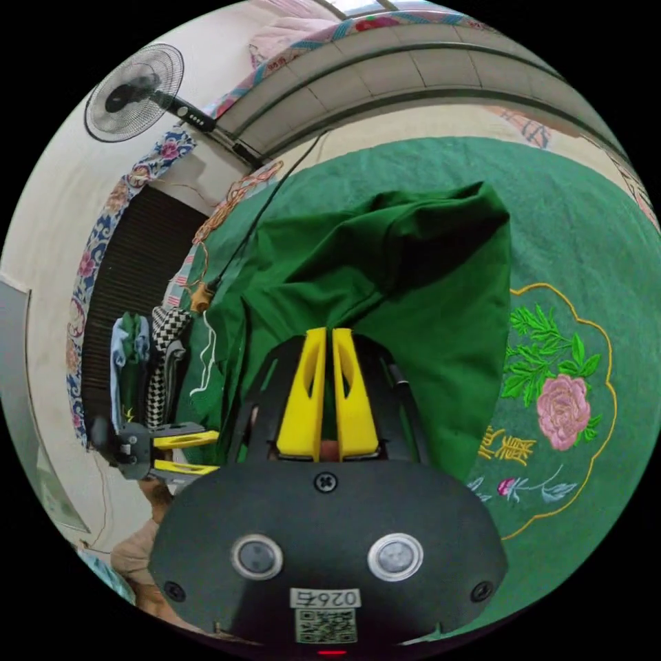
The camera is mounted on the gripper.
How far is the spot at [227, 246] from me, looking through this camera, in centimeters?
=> It's roughly 58.9cm from the lens.
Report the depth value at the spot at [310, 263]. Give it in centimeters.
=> Looks like 28.3cm.
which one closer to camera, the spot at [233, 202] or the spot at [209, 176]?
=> That's the spot at [233, 202].
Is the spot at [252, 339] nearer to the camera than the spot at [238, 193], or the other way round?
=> The spot at [252, 339] is nearer the lens.
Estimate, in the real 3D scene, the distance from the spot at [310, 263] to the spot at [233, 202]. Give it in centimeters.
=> Straight line: 75.4cm.
